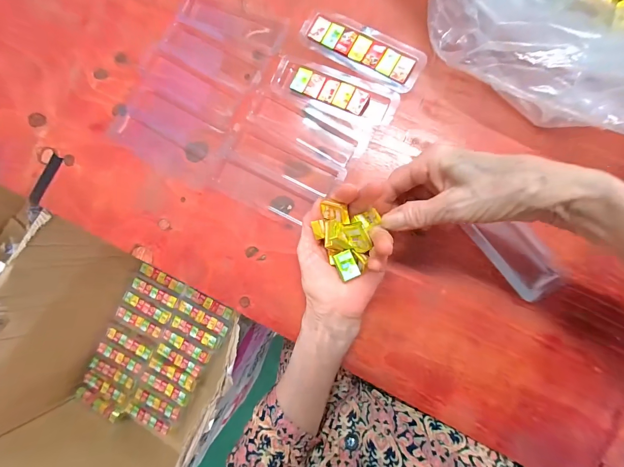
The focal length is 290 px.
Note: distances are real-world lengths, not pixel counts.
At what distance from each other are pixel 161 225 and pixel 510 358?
0.40m

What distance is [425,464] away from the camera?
0.904ft

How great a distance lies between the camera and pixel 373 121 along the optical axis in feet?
1.01

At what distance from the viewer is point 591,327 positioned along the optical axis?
10.66 inches

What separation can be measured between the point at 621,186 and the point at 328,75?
0.857ft

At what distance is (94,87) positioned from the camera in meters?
0.37

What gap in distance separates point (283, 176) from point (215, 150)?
0.298 feet

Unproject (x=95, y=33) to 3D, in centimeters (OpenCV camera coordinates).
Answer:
(-28.3, -26.2, 37.7)

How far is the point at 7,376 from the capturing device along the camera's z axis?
542 mm

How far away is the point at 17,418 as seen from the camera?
0.59m

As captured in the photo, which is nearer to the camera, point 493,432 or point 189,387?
point 493,432

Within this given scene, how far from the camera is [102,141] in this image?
14.36 inches

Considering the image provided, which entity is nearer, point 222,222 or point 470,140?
point 470,140

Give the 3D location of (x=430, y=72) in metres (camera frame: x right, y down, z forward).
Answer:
(0.123, -0.167, 0.300)

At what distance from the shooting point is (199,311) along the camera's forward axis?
2.225ft

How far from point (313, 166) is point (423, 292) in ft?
0.58

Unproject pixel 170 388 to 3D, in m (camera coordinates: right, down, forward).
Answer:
(-0.333, 0.364, 0.678)

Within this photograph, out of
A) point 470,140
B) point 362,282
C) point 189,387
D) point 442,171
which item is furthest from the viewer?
point 189,387

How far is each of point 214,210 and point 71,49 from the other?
29.9 cm

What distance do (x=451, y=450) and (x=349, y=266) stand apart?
21.4 cm

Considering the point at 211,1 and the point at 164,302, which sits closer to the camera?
the point at 211,1

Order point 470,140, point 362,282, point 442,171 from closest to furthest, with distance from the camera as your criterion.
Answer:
point 442,171
point 362,282
point 470,140

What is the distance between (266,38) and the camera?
13.04 inches
